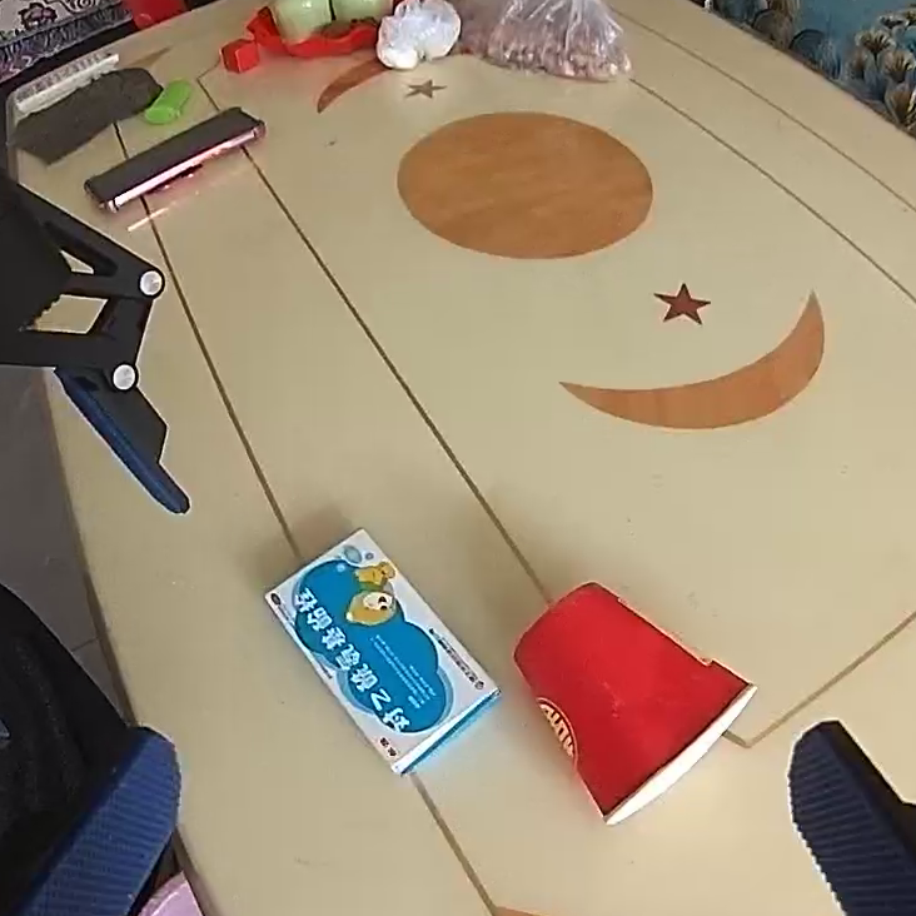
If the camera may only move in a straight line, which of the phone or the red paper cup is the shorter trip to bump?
the red paper cup
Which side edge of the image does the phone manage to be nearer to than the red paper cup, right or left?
left
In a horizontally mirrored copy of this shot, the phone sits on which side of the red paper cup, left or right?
right
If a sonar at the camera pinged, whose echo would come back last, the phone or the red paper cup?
the phone
